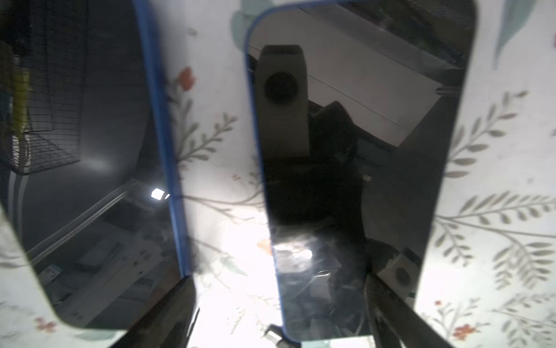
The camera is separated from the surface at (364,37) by 2.6 in.
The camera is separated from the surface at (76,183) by 3.2 in.
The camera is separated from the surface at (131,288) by 4.1 in.
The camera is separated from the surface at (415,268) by 3.9 in.
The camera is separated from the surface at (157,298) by 4.2 in.
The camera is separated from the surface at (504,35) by 2.7 in.
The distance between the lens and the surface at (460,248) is 3.9 in.
